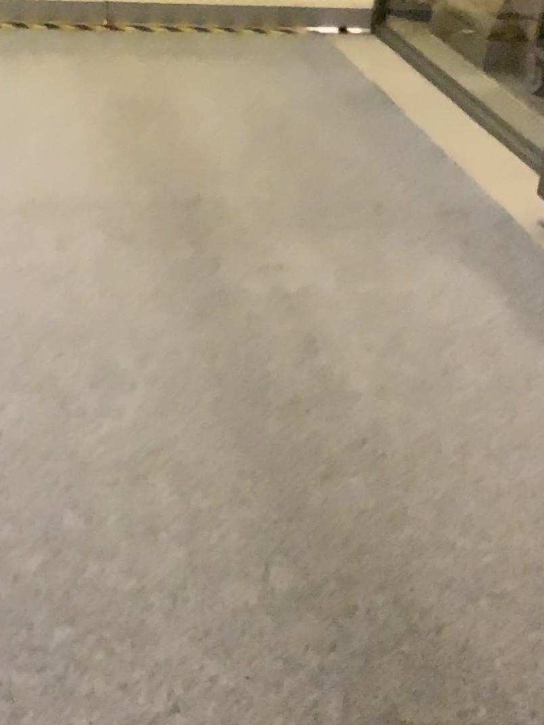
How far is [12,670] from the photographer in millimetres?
1733

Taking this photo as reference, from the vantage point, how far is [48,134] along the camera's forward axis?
3.94m

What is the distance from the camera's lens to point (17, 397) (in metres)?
2.45

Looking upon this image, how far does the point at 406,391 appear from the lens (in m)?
2.61

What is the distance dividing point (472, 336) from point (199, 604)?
1280 mm

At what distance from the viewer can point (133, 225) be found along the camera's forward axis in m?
3.31

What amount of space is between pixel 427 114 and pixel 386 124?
0.25m

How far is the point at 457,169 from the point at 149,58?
5.43ft

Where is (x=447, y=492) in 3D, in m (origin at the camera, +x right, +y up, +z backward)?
(0.37, -0.27, -2.26)

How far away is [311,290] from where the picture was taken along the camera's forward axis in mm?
3040

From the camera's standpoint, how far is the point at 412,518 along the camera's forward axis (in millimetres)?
2174

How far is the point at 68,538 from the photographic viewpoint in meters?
2.03

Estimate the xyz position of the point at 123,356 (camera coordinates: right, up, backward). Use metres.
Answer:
(-0.36, 0.01, -2.65)

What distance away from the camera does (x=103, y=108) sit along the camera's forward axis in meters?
4.23

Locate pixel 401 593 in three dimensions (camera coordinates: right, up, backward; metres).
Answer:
(0.24, -0.43, -1.97)

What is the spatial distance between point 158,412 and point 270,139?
75.2 inches
